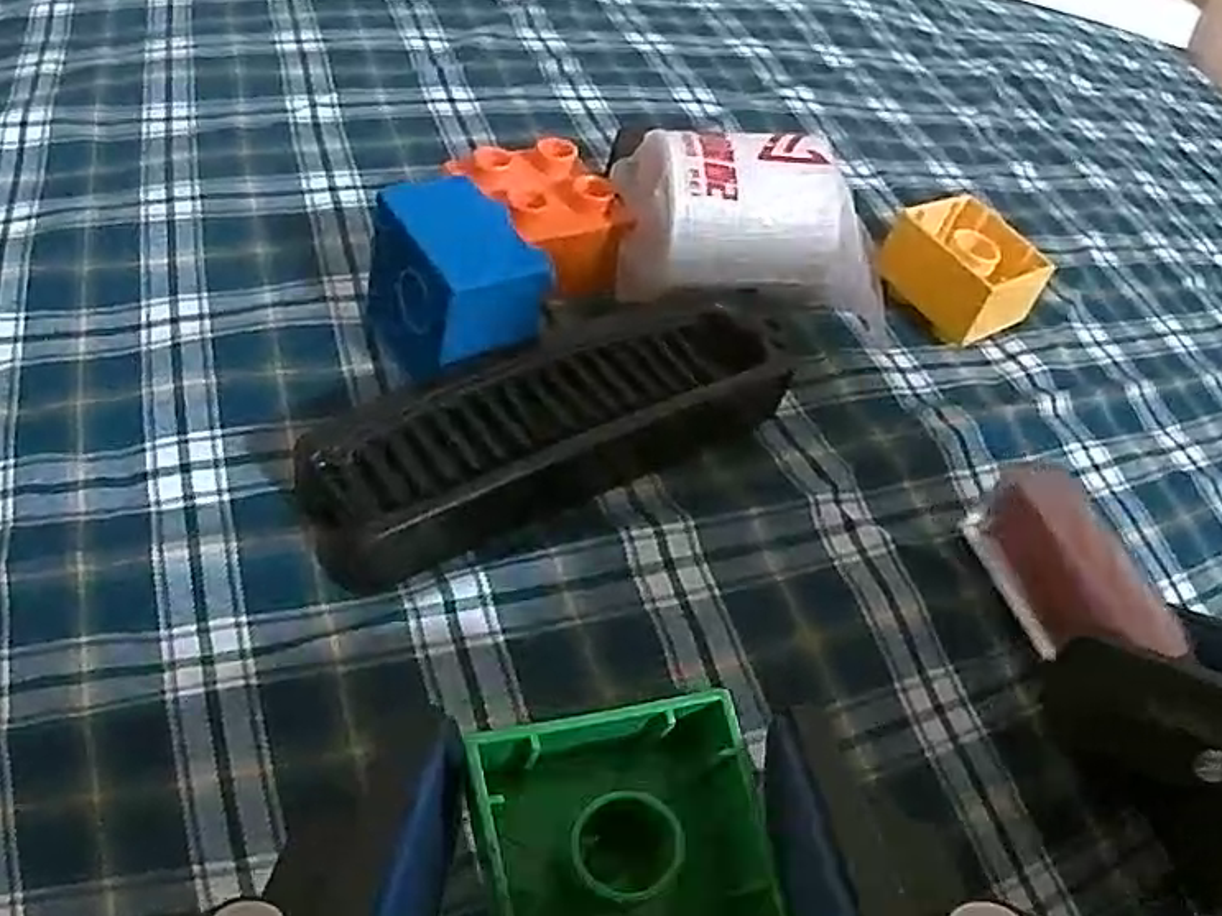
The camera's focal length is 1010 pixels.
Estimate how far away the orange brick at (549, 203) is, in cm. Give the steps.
Physical size ~ 3.7 cm
Opposite edges: (500, 147), (614, 276)
Size in the image = sqrt((614 - 500)**2 + (276 - 147)**2) = 172 px
Distance = focal length * physical size / size in the image = 1010 * 3.7 / 172 = 21.7 cm
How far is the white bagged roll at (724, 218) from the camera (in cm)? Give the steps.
Physical size ~ 5.3 cm
Opposite edges: (620, 202), (872, 242)
Size in the image = sqrt((872 - 620)**2 + (242 - 202)**2) = 255 px
Distance = focal length * physical size / size in the image = 1010 * 5.3 / 255 = 21.0 cm
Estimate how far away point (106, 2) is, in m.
0.261
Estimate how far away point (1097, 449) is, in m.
0.220
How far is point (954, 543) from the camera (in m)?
0.188
